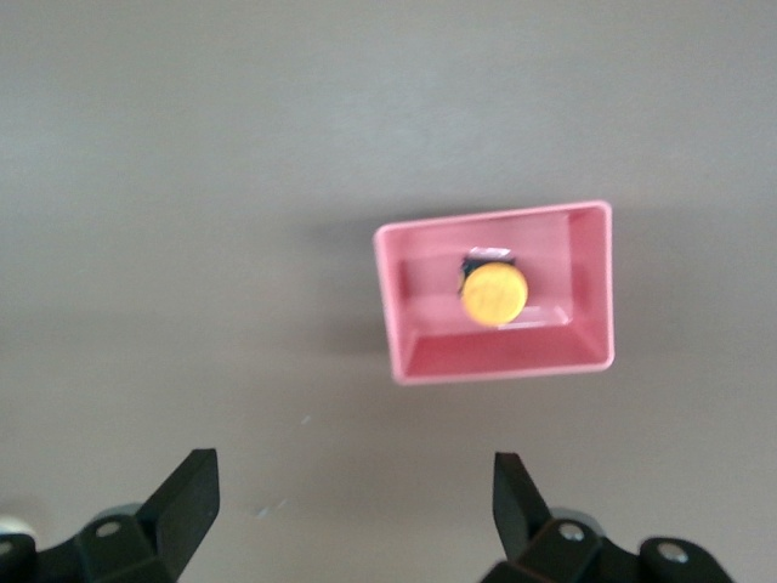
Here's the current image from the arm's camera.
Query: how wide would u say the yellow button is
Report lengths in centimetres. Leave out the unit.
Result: 4.0
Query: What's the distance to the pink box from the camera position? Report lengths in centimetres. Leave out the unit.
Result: 36.2
